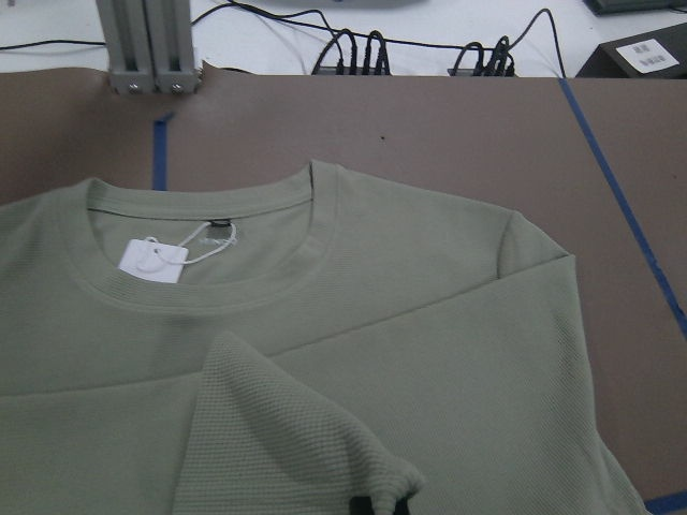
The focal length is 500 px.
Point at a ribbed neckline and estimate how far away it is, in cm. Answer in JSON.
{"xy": [316, 182], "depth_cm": 39.9}
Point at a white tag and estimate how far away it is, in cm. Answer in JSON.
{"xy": [647, 56], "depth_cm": 63.9}
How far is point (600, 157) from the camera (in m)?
0.480
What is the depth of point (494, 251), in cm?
40.1
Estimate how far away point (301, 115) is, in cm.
43.6
